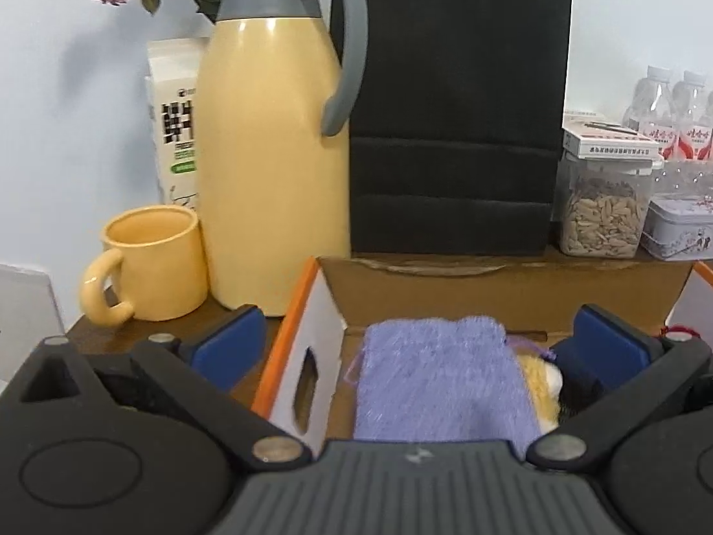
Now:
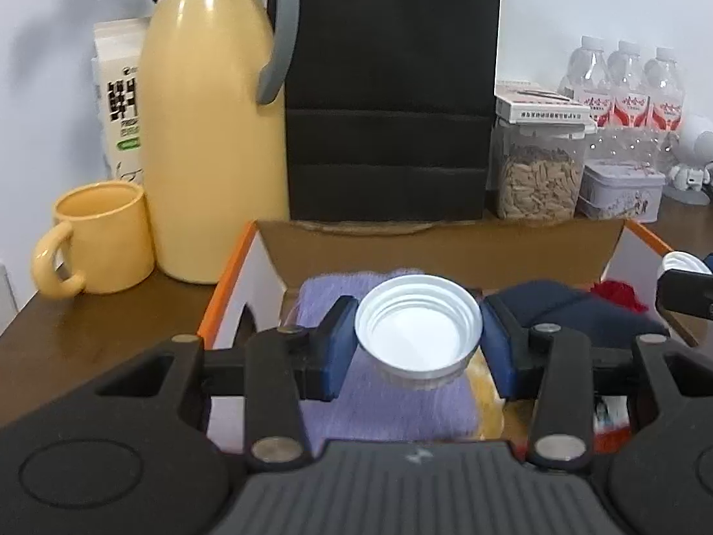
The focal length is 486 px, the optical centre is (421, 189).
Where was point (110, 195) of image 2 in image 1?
[162, 221]
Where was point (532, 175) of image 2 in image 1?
[597, 211]
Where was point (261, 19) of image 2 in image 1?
[325, 46]
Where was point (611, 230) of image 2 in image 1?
[679, 274]
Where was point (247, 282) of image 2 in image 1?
[310, 324]
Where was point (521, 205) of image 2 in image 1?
[585, 241]
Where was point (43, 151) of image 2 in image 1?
[92, 166]
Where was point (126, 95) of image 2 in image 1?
[181, 117]
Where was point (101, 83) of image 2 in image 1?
[155, 103]
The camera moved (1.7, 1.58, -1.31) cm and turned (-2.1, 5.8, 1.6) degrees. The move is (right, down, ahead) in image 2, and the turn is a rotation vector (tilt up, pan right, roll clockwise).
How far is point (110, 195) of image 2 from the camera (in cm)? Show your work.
Match in image 1: (162, 221)
Lens distortion: too large to triangulate
Depth ≈ 40.5 cm
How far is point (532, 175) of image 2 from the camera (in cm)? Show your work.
Match in image 1: (597, 211)
Lens distortion: too large to triangulate
Depth ≈ 54.8 cm
